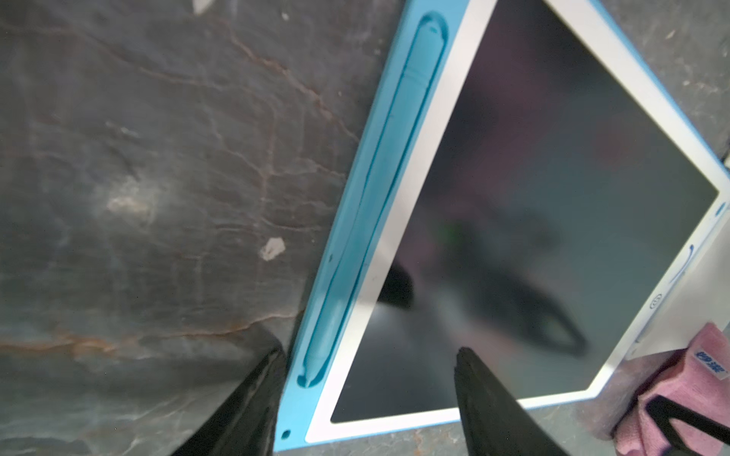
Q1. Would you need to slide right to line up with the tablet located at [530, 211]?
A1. Yes

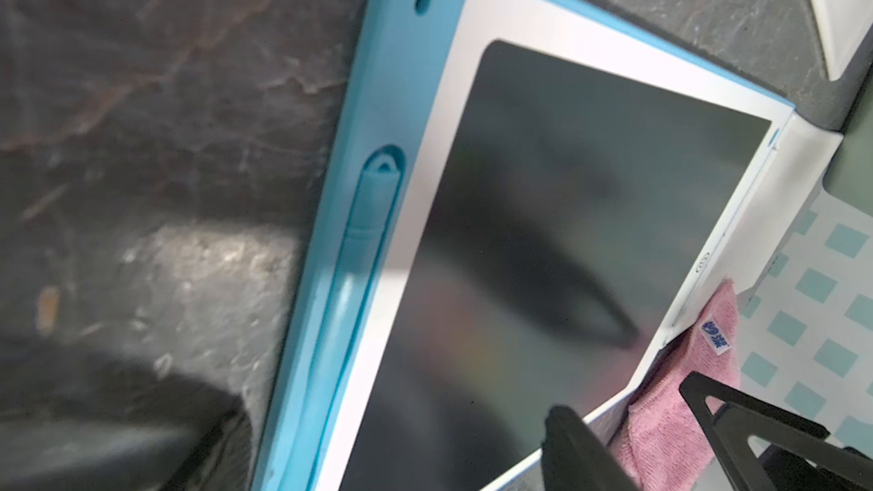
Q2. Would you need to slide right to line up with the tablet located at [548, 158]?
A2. Yes

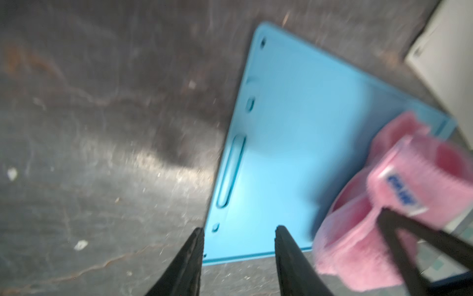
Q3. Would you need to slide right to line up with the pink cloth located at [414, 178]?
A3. Yes

